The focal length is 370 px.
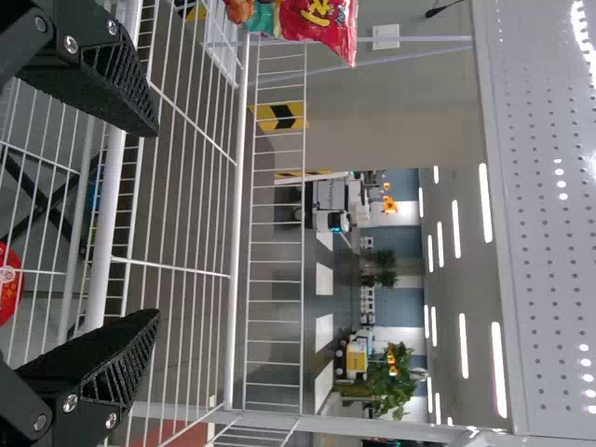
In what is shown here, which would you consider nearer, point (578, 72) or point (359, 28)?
point (578, 72)

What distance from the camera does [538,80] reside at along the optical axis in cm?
48.1

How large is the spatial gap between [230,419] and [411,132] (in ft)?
5.37

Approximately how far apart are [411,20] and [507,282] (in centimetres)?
157.6

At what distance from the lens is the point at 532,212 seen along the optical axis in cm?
45.0

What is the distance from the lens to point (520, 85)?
48.4cm

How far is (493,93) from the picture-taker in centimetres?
48.9

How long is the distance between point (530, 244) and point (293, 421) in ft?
1.19

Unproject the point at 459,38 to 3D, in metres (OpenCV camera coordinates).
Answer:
(0.578, -0.673, 1.336)

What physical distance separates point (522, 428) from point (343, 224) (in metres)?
4.21

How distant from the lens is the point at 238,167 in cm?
54.5

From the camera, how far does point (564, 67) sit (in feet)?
1.57

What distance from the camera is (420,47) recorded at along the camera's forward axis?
1.61 meters

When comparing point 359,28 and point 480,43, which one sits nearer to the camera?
point 480,43

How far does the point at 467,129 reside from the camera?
1770 mm

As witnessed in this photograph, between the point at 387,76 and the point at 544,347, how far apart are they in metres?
1.44

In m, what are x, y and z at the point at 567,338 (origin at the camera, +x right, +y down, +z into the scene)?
(0.304, 0.135, 0.417)

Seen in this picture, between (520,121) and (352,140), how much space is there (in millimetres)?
1451

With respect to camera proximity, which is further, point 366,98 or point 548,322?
point 366,98

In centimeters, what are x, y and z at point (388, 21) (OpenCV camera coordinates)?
(39.7, -91.8, 167.0)

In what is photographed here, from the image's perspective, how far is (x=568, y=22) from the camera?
0.49m
